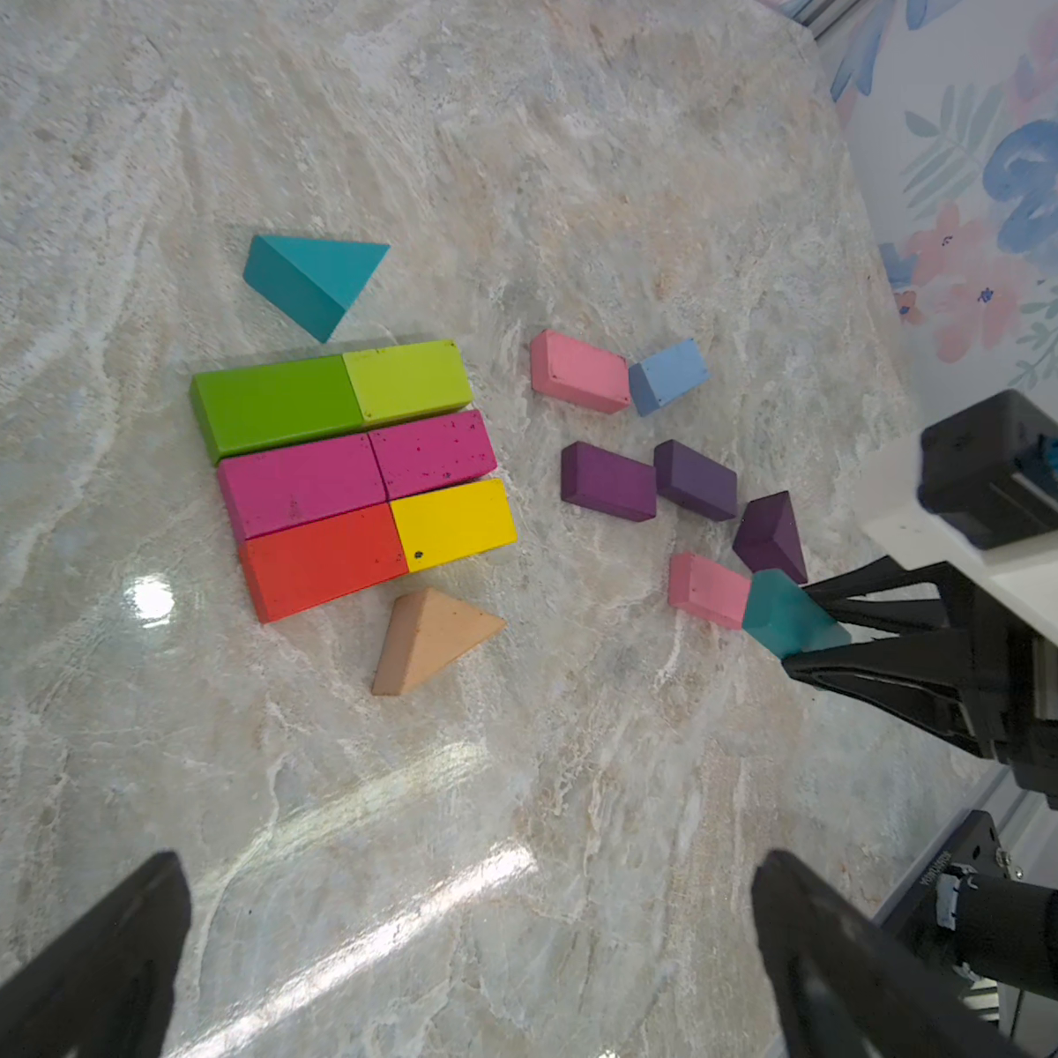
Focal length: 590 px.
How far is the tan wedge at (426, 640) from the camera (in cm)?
24.2
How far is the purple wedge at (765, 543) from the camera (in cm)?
35.2
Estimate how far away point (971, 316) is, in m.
0.599
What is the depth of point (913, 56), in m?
0.601
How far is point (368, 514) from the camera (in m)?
0.243
